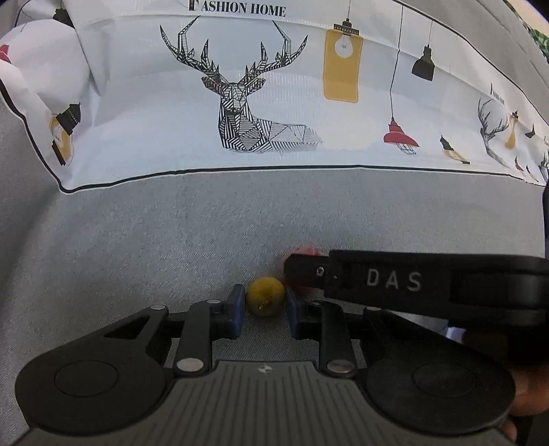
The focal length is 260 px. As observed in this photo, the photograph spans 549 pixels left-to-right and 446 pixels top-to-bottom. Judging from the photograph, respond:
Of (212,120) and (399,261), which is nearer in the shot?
(399,261)

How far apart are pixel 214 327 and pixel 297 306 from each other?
0.039 m

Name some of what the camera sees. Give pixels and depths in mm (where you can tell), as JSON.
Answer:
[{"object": "red fruit", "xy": [305, 250]}, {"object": "white cloth", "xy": [274, 102], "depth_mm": 305}, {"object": "small yellow fruit", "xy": [266, 296], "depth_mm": 152}]

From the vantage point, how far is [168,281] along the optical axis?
17.1 centimetres

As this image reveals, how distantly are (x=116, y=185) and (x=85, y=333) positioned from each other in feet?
0.462

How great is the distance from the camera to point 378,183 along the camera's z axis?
0.278m

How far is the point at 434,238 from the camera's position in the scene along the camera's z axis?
0.242m

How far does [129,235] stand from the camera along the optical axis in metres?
0.186

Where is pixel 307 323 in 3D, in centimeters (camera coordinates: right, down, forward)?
(1.7, 3.9, 9.9)

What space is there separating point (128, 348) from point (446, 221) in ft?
1.107

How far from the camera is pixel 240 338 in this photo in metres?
0.157

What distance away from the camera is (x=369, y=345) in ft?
0.268

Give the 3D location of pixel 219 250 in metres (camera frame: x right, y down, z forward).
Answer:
(-0.037, 0.016, 0.194)

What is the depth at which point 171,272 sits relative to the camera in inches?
6.90

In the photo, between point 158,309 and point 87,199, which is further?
point 87,199

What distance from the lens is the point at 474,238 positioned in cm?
25.4

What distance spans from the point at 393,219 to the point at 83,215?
305mm

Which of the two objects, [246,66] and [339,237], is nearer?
[339,237]
